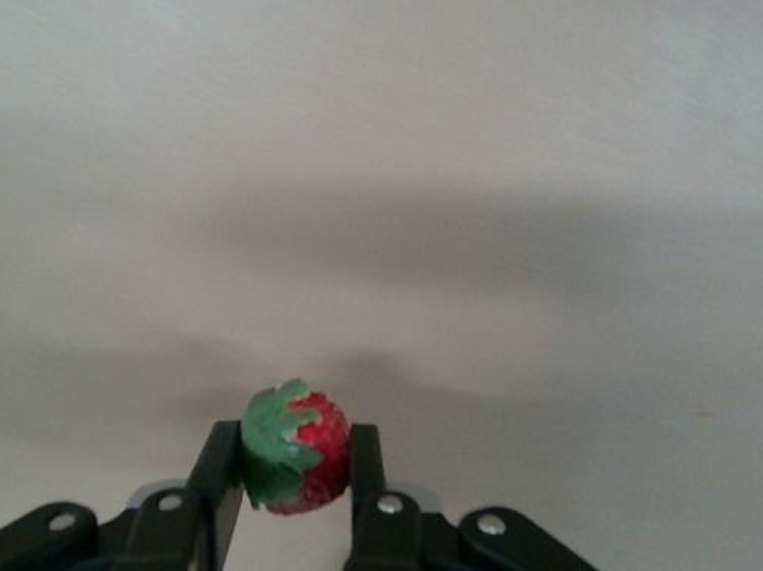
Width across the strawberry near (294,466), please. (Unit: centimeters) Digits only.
2.6
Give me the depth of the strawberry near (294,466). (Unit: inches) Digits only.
5.4
